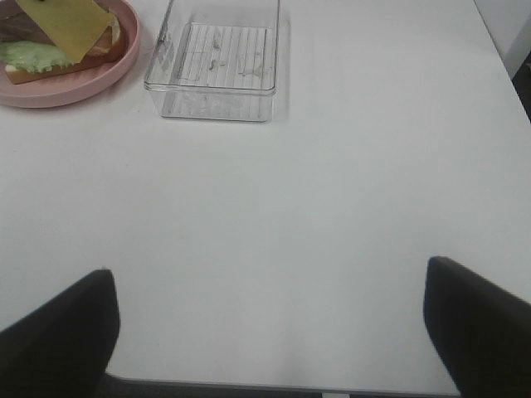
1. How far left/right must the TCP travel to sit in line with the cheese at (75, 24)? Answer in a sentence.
Seen from the wrist camera, the cheese at (75, 24) is offset from the fingertips by 197 millimeters to the left.
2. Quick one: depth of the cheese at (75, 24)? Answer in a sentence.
By my estimate, the cheese at (75, 24) is 451 millimeters from the camera.
